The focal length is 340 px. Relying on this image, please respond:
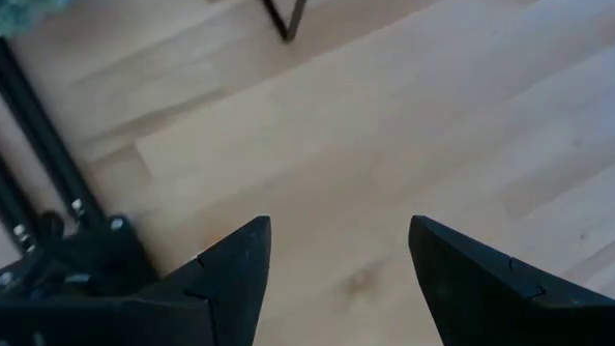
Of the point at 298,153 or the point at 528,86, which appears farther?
the point at 528,86

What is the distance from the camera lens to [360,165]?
38.7cm

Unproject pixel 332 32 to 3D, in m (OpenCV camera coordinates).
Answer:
(0.028, -0.157, 0.376)

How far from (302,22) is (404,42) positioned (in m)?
0.12

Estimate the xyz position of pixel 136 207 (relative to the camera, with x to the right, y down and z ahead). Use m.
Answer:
(-0.179, 0.036, 0.348)

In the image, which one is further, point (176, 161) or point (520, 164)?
point (520, 164)

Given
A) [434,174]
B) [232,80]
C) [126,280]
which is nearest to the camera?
[126,280]

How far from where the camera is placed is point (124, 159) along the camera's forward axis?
0.34 m

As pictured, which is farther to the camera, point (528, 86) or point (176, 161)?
point (528, 86)

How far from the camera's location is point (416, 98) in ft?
1.30

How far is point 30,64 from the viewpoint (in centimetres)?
32.5

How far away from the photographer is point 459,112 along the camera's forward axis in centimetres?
40.5

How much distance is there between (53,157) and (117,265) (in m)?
0.12

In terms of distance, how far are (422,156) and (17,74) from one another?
16.85 inches

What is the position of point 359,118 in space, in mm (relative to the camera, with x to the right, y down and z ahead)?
(60, -62, 385)

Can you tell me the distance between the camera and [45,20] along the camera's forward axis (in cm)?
32.6

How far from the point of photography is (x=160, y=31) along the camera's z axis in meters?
0.35

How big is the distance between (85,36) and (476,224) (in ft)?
1.59

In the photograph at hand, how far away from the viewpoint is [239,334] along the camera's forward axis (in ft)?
0.25

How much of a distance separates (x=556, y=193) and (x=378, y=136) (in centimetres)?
25.6

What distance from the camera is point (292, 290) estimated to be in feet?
1.24

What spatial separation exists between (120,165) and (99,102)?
6.7 centimetres

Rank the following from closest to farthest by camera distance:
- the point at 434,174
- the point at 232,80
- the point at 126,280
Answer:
1. the point at 126,280
2. the point at 232,80
3. the point at 434,174
